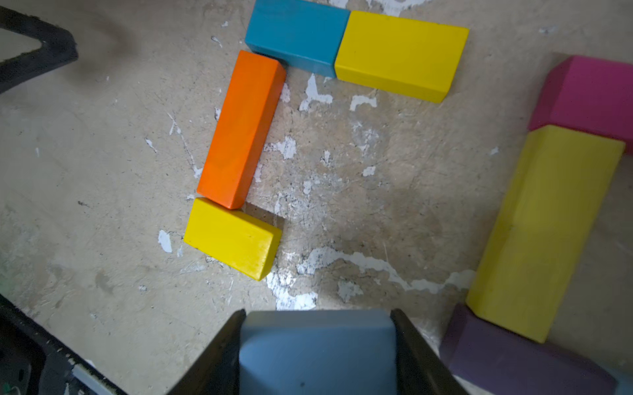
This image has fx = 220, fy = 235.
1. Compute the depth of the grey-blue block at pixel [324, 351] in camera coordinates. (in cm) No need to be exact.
It's about 9 centimetres away.
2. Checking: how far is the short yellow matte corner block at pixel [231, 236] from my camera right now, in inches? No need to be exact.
It's 5 inches away.
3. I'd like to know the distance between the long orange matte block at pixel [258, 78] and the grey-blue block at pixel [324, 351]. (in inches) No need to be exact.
Somewhere around 5 inches.
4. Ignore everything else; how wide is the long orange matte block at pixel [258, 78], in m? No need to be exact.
Roughly 0.03 metres.
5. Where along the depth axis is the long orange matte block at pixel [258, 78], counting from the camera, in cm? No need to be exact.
Somewhere near 13 centimetres.
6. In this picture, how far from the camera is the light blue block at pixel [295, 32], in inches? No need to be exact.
It's 5 inches away.
